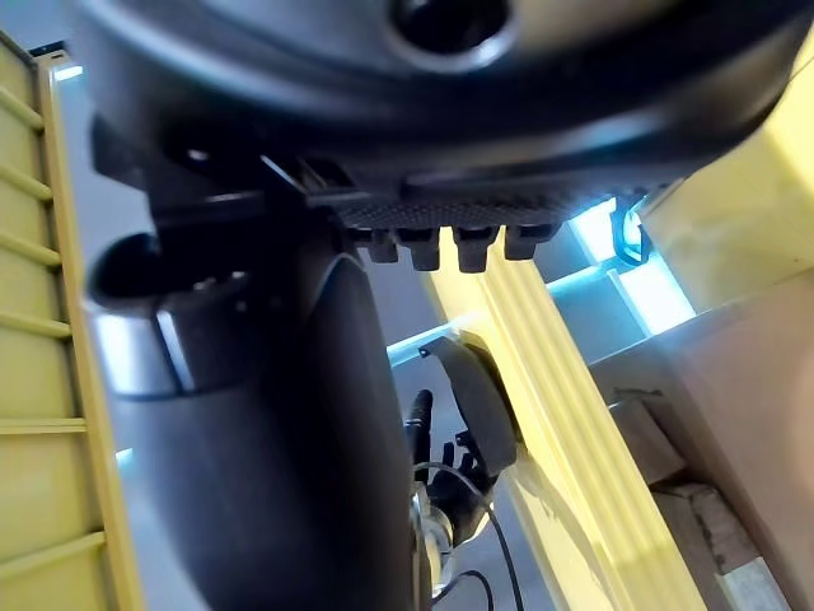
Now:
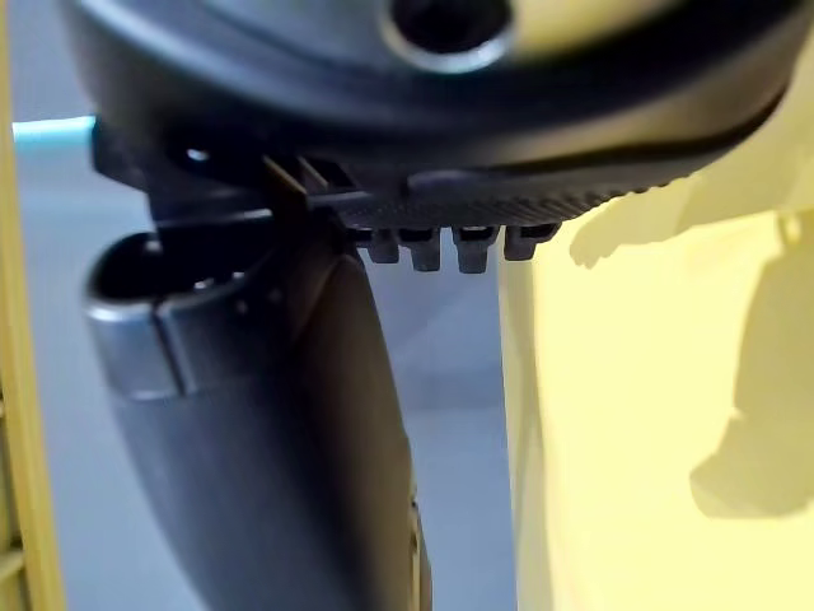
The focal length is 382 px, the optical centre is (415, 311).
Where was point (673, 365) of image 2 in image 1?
[575, 582]
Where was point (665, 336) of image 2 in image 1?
[568, 567]
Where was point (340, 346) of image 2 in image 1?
on the gripper
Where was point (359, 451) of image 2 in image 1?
on the gripper
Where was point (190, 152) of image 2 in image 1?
on the gripper
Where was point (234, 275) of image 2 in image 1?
on the gripper
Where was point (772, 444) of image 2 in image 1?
out of view
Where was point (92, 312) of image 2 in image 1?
on the gripper
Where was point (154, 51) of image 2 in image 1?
on the gripper
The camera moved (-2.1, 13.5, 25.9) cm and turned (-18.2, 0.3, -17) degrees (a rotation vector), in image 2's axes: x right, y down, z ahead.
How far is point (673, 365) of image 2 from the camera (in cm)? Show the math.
Same point in image 1: (575, 582)
Lens distortion: small
With the camera's turn undone = (575, 582) rotated by (18.2, -0.3, 17) degrees = (491, 457)
Shift in x = 491 − 673 = -182 px
Pixels from centre = 491 − 415 = 76 px
Depth = (focal length × move right − pixels from centre × move ahead) / shift = (382 × (-2.1) − 76 × 25.9) / (-182) = (-802.2 − 1968.4) / (-182) = -2770.6 / (-182) = 15.2 cm
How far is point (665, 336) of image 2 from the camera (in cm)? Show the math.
Same point in image 1: (568, 567)
Lens distortion: small
With the camera's turn undone = (568, 567) rotated by (18.2, -0.3, 17) degrees = (490, 445)
Shift in x = 490 − 665 = -175 px
Pixels from centre = 490 − 415 = 75 px
Depth = (focal length × move right − pixels from centre × move ahead) / shift = (382 × (-2.1) − 75 × 25.9) / (-175) = (-802.2 − 1942.5) / (-175) = -2744.7 / (-175) = 15.7 cm
